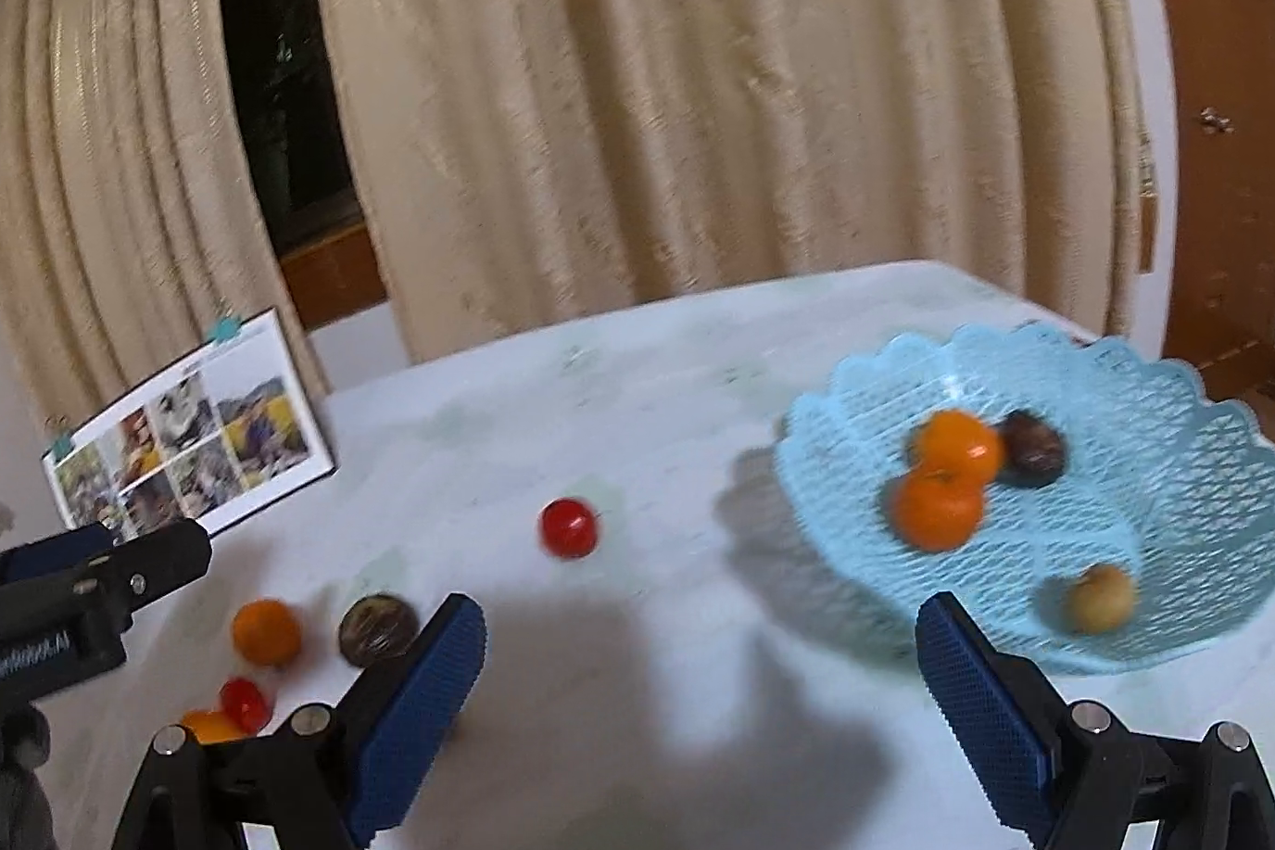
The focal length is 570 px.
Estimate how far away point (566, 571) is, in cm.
25.5
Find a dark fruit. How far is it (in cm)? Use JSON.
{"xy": [1033, 445], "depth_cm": 22.7}
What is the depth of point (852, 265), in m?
0.81
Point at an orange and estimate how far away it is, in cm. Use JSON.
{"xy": [266, 629], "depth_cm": 20.7}
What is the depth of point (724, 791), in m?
0.15
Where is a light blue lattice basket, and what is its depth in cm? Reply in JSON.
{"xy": [1172, 487], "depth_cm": 19.1}
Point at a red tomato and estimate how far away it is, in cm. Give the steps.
Pixel: (570, 525)
Endpoints: (569, 499), (569, 559)
Apparent size = 559 − 499 = 60 px
True size ≈ 2.8 cm
Distance from the camera = focal length × true size ÷ apparent size = 570 × 2.8 ÷ 60 = 26.6 cm
